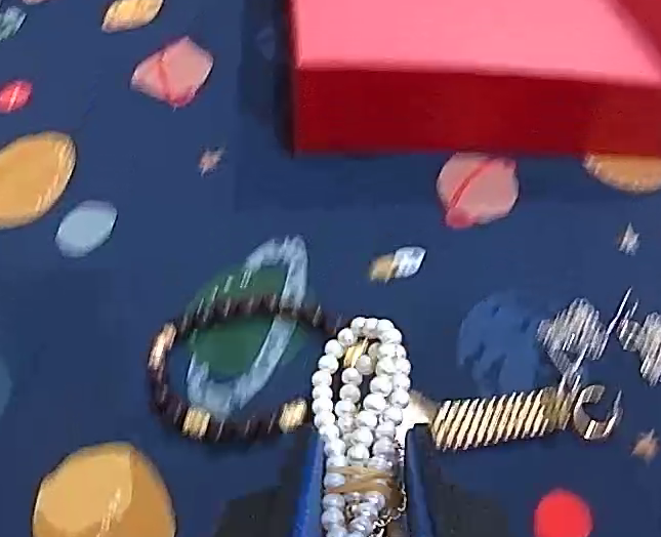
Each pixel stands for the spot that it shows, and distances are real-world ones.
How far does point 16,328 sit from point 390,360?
15.3cm

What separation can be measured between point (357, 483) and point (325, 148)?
0.182 m

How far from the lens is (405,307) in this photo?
229 mm

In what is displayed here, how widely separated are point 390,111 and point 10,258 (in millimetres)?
167

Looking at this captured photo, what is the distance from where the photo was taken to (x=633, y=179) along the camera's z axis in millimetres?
277

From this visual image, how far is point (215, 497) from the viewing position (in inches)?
7.23

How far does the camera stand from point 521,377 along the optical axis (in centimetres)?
21.4

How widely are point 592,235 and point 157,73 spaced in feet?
0.737

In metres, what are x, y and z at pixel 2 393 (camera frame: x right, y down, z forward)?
(-0.116, 0.043, 0.198)

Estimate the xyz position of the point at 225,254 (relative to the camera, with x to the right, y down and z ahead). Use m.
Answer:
(-0.040, -0.005, 0.239)

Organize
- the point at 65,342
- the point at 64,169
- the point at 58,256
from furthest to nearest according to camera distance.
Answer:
1. the point at 64,169
2. the point at 58,256
3. the point at 65,342

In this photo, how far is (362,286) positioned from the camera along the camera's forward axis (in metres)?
0.234

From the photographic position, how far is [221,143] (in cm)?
27.6

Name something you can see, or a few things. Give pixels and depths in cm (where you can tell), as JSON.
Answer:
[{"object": "dark blue planet-print cloth", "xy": [34, 332], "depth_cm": 21.4}, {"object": "dark bead bracelet", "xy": [218, 373]}, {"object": "gold watch", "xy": [515, 414], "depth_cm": 20.6}, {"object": "empty red tray", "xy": [495, 4], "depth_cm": 36.6}, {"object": "white pearl bracelet", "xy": [362, 424]}]

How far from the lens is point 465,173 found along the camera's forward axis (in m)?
0.270

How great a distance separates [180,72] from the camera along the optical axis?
30.6 centimetres

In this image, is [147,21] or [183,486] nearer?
[183,486]

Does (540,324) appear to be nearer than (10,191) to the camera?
Yes
